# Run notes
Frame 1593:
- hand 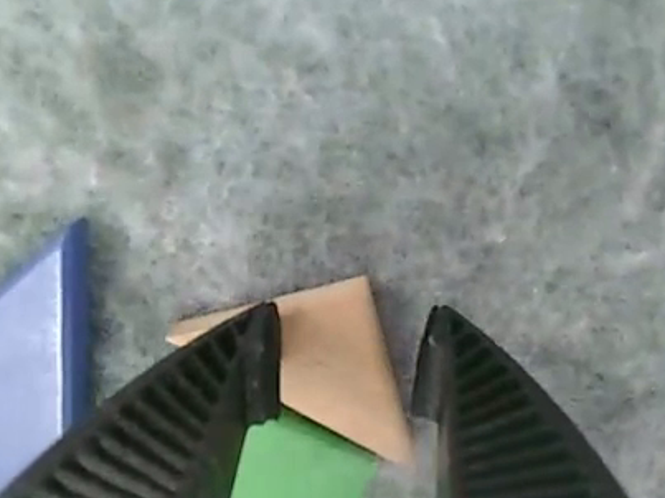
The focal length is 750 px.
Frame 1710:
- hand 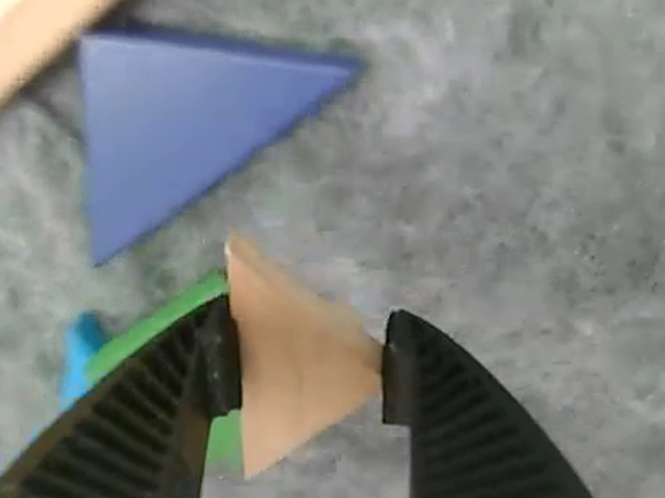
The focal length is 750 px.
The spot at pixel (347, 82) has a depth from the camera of 129 mm.
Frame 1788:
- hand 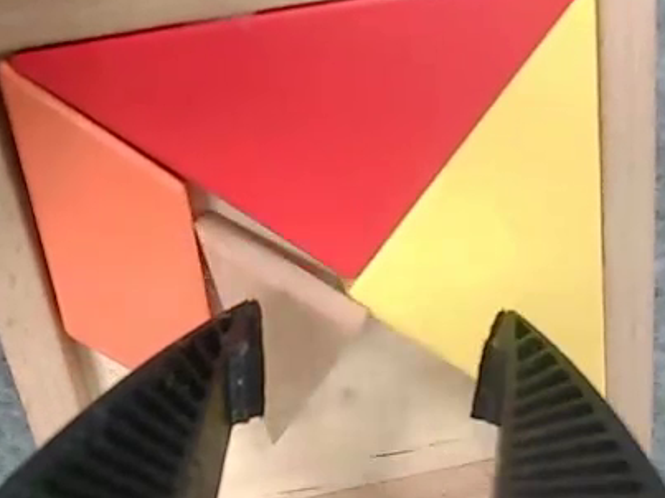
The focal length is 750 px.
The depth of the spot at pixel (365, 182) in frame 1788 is 134 mm.
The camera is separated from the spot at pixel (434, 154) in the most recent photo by 135 mm.
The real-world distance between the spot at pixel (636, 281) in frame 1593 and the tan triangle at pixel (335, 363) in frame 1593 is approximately 53 mm.
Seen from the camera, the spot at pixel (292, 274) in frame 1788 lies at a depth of 138 mm.
